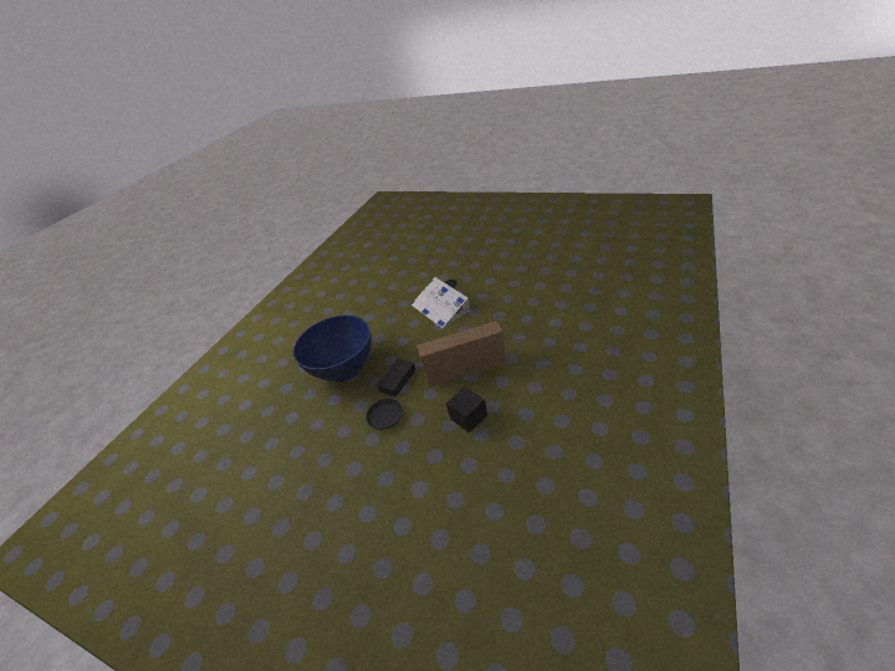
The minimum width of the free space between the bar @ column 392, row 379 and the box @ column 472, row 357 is 2.3 centimetres.
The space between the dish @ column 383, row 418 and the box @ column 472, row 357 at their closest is 5.5 centimetres.
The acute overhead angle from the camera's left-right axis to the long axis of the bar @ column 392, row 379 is 62 degrees.
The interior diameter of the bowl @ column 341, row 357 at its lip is 12.6 centimetres.
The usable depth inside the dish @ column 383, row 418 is 0.7 centimetres.
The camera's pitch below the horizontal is 41 degrees.
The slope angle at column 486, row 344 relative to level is 90 degrees.
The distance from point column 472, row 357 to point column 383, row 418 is 16.7 centimetres.
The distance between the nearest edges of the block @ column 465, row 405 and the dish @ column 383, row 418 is 7.4 centimetres.
